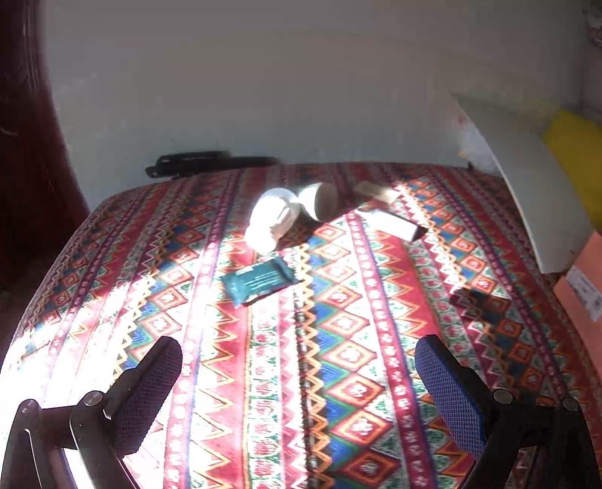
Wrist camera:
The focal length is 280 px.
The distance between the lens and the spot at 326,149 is 26in.
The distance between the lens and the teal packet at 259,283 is 13in.
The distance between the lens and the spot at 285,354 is 11in.
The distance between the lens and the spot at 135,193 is 22in.
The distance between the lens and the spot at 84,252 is 16in.
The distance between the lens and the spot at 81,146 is 23in.
